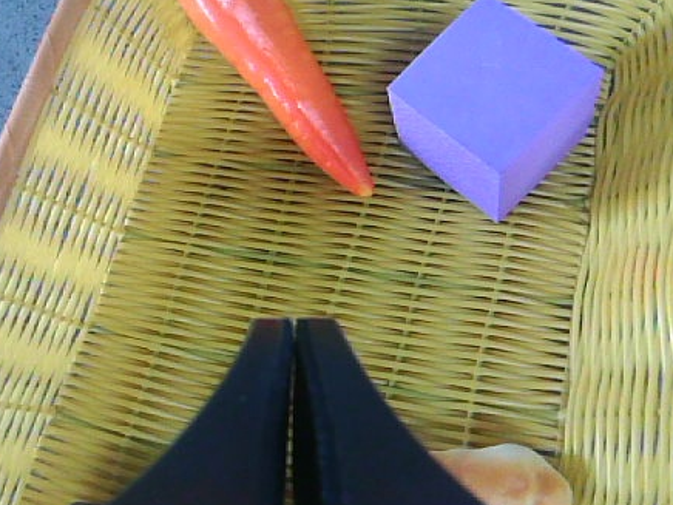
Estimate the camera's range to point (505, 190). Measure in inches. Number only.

12.4

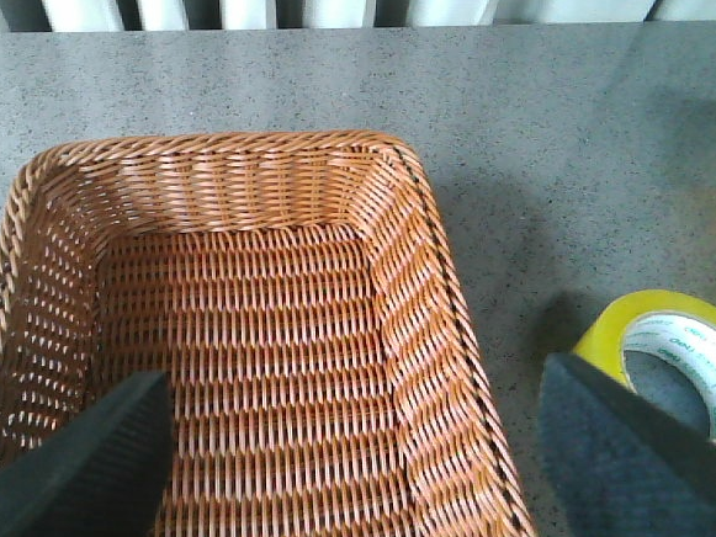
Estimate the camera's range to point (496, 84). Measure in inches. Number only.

21.6

